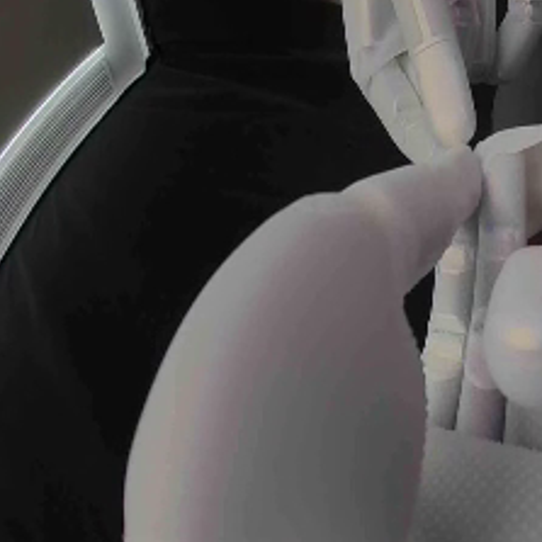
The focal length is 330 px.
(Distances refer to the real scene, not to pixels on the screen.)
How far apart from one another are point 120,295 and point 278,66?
865mm

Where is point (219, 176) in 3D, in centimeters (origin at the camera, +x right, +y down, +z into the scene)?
(-17.4, -24.4, 109.0)

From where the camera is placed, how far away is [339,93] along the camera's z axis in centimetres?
114.9

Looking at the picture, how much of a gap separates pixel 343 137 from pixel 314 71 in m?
0.294

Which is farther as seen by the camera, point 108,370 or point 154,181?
point 154,181

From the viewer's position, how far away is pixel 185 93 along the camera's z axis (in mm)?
1257

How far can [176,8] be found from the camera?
1.208m

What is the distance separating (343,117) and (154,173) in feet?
2.213

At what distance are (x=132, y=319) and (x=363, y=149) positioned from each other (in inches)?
32.57

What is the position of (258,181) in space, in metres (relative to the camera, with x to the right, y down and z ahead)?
(-0.045, -0.228, 1.063)

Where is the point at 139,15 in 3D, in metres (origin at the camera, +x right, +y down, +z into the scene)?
(-0.600, -0.811, 1.222)

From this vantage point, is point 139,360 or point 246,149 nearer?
point 139,360

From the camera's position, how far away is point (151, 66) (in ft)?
4.504

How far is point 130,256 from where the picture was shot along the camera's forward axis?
1023 millimetres

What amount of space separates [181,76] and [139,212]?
527 millimetres

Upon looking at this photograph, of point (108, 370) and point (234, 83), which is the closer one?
point (108, 370)

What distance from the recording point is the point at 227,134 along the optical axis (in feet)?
3.783

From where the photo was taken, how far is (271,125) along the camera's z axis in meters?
1.145

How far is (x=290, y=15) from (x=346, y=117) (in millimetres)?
375

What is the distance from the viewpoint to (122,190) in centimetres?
112.7

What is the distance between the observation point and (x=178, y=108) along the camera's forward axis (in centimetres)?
123.4
